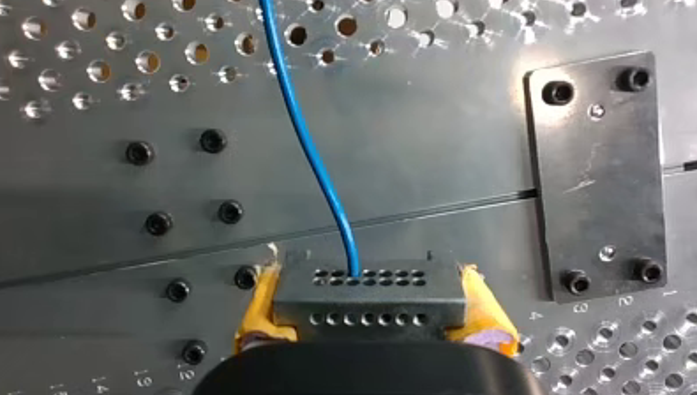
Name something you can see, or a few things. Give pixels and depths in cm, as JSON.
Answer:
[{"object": "black connector", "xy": [369, 297], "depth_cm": 11.1}]

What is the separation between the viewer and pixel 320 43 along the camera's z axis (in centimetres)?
21.3

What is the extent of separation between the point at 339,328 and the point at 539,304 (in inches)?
5.96

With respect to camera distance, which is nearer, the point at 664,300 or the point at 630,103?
the point at 630,103

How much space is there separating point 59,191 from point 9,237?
3.1 centimetres

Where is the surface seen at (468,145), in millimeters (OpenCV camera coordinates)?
(50, -22, 221)

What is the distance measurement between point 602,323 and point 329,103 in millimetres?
156

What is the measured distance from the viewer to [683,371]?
240 mm

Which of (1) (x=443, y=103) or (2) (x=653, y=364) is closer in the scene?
(1) (x=443, y=103)

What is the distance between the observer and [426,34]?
214mm

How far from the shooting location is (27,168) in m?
0.224

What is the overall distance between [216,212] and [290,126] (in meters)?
0.049

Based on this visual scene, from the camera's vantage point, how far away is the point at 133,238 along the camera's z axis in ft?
0.755

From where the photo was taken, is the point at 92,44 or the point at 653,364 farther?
the point at 653,364

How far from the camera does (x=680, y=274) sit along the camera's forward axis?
23.1cm

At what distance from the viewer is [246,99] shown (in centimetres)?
21.8

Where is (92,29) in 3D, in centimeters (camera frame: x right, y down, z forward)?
(-10.0, -6.6, 21.3)

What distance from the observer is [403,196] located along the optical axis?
0.226 meters
